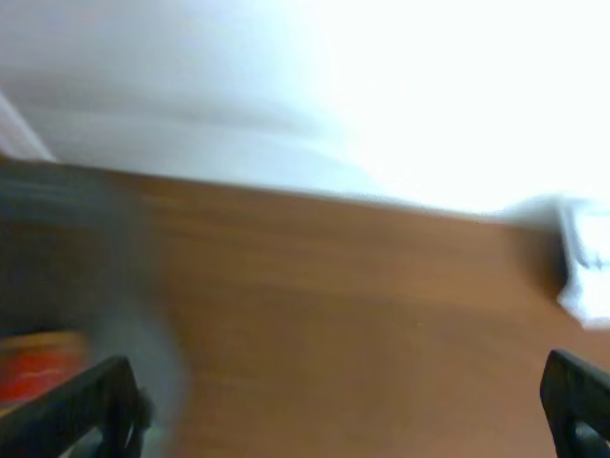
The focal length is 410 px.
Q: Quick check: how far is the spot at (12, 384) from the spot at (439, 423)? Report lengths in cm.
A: 45
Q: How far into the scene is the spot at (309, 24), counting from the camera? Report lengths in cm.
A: 40
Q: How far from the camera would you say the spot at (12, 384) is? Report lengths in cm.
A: 45
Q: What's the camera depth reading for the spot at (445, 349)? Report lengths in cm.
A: 49
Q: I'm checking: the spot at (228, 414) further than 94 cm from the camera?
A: No.
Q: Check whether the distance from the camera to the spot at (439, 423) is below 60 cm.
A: Yes.
